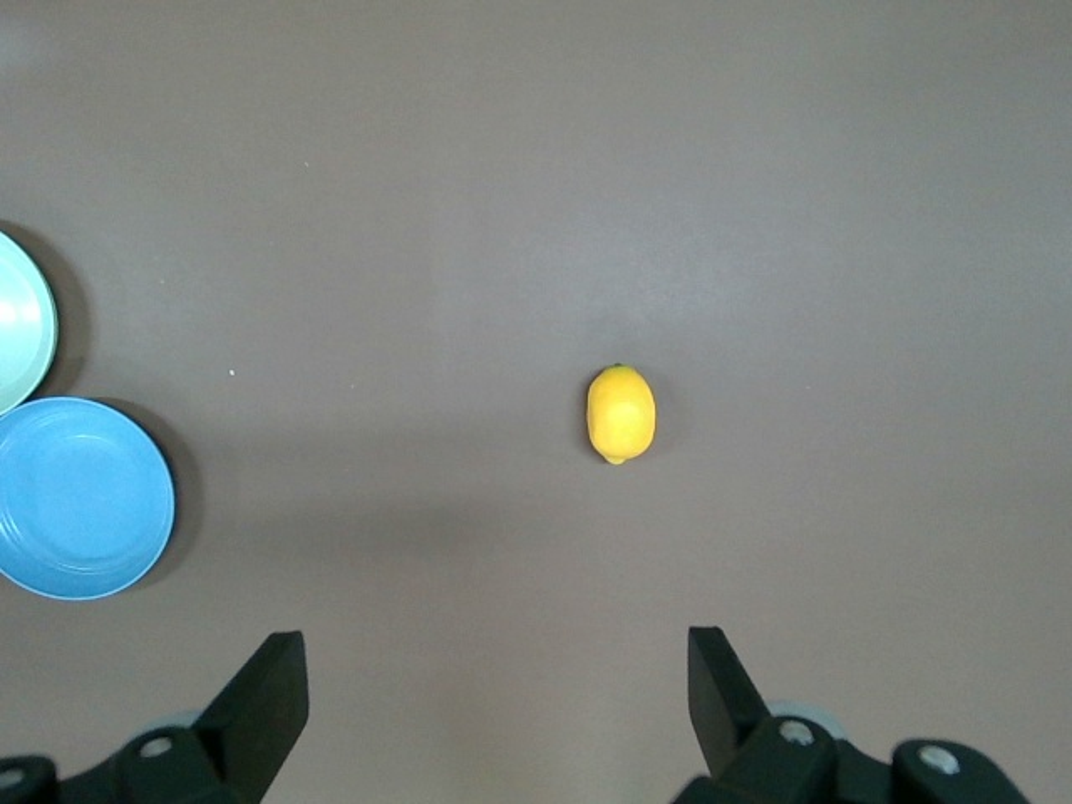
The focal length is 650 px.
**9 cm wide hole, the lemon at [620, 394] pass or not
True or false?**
True.

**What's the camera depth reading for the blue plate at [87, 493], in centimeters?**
The blue plate at [87, 493] sits 62.4 cm from the camera.

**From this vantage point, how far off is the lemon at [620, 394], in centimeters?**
The distance from the camera to the lemon at [620, 394] is 57.9 cm.

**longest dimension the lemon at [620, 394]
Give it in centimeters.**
The length of the lemon at [620, 394] is about 9.1 cm.

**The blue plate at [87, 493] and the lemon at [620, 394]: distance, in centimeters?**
The vector from the blue plate at [87, 493] to the lemon at [620, 394] has a length of 52.2 cm.

